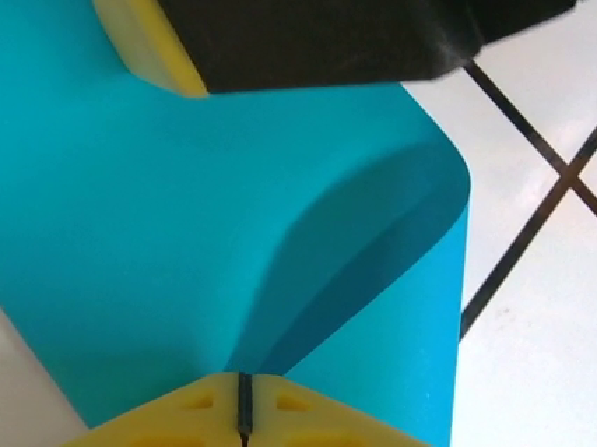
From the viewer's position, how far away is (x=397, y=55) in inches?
2.62

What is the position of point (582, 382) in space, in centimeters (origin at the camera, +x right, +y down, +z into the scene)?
(6.9, 3.9, 14.5)

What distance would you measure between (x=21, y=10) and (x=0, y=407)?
77mm

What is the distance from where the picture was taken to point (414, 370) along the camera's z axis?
11.7 centimetres

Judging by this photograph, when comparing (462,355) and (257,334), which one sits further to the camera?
(462,355)

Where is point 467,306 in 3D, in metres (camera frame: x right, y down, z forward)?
(0.039, 0.019, 0.135)

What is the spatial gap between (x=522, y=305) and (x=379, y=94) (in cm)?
6.2

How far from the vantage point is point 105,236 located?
0.10m

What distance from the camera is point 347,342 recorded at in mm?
113

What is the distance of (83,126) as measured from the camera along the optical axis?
4.16 inches

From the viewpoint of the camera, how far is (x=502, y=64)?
145mm

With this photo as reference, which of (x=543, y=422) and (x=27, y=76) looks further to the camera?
(x=543, y=422)

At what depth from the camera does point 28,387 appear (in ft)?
0.33

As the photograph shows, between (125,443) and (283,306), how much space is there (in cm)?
5.0

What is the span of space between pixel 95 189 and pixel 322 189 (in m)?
0.05

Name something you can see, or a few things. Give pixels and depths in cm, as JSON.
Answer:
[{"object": "paper", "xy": [115, 213], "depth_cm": 10.6}]

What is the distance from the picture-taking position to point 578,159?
151 millimetres
